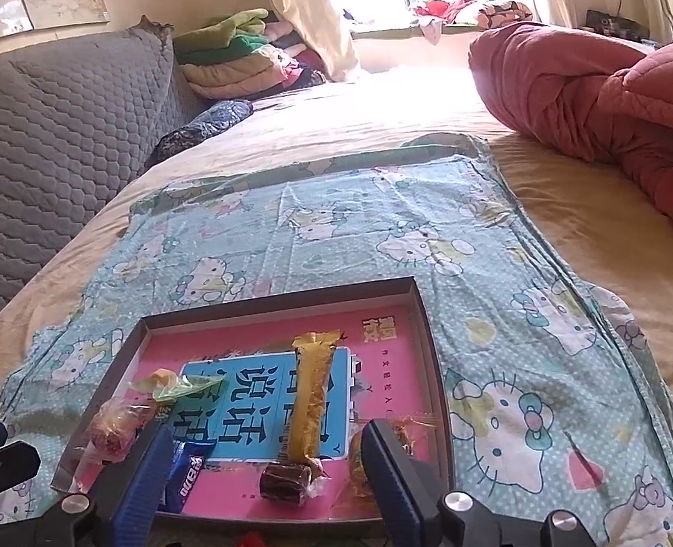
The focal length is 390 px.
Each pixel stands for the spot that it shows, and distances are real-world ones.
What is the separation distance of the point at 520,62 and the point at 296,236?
0.544m

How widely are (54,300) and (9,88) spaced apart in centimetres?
66.5

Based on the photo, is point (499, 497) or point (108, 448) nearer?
point (499, 497)

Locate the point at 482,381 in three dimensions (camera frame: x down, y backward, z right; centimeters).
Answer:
(8.2, -28.4, 12.0)

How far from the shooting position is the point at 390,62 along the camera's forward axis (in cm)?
246.7

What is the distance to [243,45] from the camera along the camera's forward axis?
1.598m

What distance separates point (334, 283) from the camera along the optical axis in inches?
16.84

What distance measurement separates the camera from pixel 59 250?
741 millimetres

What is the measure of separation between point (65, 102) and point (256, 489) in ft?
3.771

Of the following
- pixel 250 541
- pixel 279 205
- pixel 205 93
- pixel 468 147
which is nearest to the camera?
pixel 250 541

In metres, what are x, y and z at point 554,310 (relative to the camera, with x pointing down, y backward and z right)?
(0.028, -0.335, 0.217)

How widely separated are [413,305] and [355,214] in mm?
223

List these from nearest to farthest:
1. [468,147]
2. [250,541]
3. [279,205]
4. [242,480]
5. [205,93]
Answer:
1. [250,541]
2. [242,480]
3. [279,205]
4. [468,147]
5. [205,93]

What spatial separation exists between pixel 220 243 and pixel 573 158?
2.175 ft

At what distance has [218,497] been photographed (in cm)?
22.8

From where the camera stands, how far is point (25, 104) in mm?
687

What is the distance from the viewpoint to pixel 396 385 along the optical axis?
29.4 centimetres

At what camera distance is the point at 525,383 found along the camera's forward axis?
278mm

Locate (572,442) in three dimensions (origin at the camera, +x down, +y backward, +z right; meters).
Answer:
(0.112, -0.224, 0.180)

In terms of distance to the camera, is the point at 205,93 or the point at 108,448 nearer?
the point at 108,448

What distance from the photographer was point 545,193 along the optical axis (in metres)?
0.515

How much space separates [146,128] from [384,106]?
813 mm

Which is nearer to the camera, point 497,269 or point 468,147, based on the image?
point 497,269
